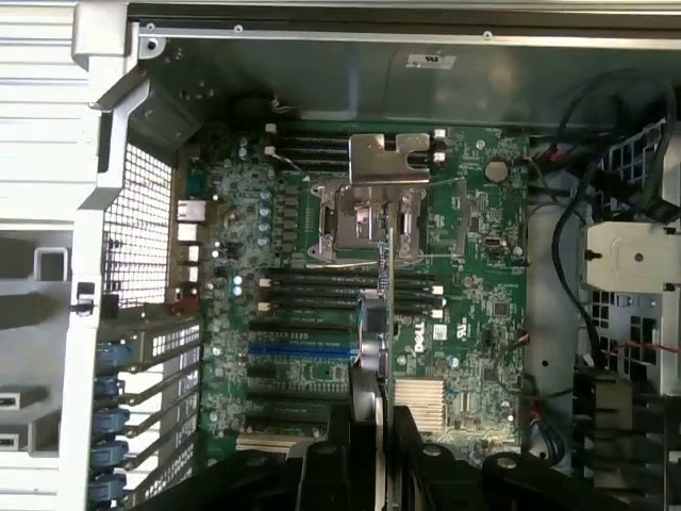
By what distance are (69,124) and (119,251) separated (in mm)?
241

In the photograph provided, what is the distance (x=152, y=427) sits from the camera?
292 millimetres

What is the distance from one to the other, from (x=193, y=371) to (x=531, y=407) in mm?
294

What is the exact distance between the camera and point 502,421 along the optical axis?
0.36m

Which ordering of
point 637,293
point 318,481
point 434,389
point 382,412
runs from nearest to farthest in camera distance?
point 318,481 < point 382,412 < point 637,293 < point 434,389

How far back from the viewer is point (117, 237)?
24.9 cm

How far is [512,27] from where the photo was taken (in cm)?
23.4

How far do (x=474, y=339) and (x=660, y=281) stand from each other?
14.2cm

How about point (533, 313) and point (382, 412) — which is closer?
point (382, 412)

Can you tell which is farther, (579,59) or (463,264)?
(463,264)

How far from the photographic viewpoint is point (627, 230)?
0.930 feet

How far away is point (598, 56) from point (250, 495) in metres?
0.29

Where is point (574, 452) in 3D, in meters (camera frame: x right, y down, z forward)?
(0.179, 0.146, 0.315)

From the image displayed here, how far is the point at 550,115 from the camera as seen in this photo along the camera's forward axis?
34.2cm

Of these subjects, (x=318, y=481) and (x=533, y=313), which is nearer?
(x=318, y=481)

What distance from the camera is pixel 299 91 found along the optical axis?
0.33 metres

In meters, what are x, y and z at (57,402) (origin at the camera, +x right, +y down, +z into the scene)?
(-0.265, 0.134, 0.390)

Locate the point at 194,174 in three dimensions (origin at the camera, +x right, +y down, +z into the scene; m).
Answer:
(-0.132, -0.079, 0.380)

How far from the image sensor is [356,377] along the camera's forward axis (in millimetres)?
141

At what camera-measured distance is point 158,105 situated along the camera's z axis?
0.27 metres

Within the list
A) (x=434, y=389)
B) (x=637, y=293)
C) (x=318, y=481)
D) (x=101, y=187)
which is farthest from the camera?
(x=434, y=389)

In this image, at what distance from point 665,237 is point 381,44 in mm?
229
